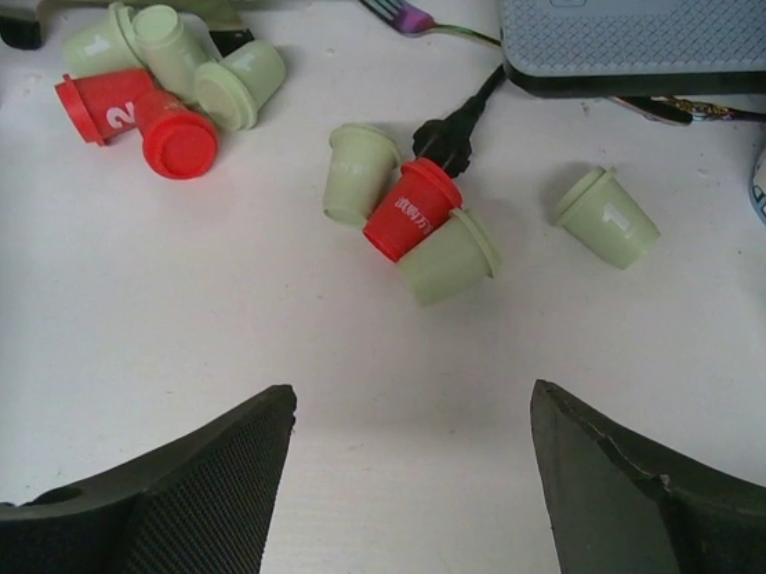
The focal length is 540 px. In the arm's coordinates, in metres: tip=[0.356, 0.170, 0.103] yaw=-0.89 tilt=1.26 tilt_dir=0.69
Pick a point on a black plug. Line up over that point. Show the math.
Black plug: pixel (440, 138)
Where the gripper would land: (411, 455)
Offset right in the image ~ 0.016 m
Offset up in the image ~ 0.147 m
Image right, in the arm's axes = (cos(yaw), sin(yaw)) = (cos(-0.89), sin(-0.89)) = (0.629, -0.777)
Image up, in the arm's axes = (-sin(yaw), cos(yaw)) = (0.777, 0.629)
Move = offset right * image right + offset up * image up = 0.016 * (0.629, -0.777) + 0.147 * (0.777, 0.629) = (0.124, 0.080) m
New position = tip + move = (0.356, 0.170) + (0.124, 0.080) = (0.480, 0.250) m
Length of the move = sqrt(0.124**2 + 0.080**2) = 0.148 m
Lined up before the move (within 0.02 m)? 0.148 >= 0.02, so no
